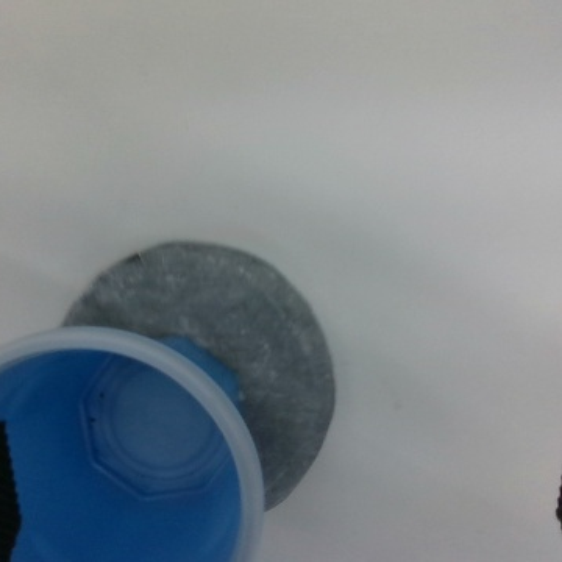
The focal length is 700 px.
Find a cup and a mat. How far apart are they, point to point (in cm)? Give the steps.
Cup: pixel (108, 437), depth ≈ 22.1 cm
Mat: pixel (248, 319), depth ≈ 21.4 cm
Gap across the image ≈ 5.8 cm
Depth gap = 22.1 − 21.4 = 0.7 cm
Total distance = √(gap across the image² + depth gap²) = √(5.8² + 0.7²) = 5.8 cm
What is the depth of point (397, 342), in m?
0.216
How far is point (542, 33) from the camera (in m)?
0.207
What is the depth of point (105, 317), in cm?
21.7
